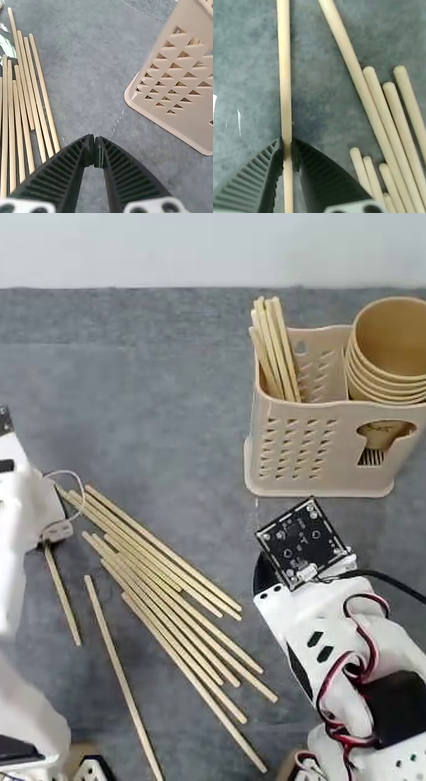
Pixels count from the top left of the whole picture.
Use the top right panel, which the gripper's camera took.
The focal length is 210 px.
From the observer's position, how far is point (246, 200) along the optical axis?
0.254 feet

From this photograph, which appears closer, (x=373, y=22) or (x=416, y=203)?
(x=373, y=22)

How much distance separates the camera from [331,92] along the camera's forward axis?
111 mm

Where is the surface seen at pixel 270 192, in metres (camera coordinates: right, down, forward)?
(-0.021, 0.037, 0.091)

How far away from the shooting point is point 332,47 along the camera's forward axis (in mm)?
104

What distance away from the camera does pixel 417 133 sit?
12.4 cm

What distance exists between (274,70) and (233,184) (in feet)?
0.179

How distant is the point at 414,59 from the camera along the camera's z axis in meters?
0.112

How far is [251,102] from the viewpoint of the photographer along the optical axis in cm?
10.7

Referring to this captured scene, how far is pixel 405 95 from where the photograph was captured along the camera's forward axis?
115 mm

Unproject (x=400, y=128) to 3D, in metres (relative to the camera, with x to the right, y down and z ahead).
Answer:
(0.043, 0.012, 0.120)

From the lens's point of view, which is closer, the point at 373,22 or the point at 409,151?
the point at 373,22

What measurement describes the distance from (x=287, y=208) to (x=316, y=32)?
102 millimetres

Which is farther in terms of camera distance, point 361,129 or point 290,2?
point 361,129

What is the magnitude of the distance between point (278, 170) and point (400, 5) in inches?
3.87

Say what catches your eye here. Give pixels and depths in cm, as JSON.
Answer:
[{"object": "single chopstick", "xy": [284, 66], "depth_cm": 10.0}]

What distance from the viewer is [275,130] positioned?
0.373 feet

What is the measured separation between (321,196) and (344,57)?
6.3 cm
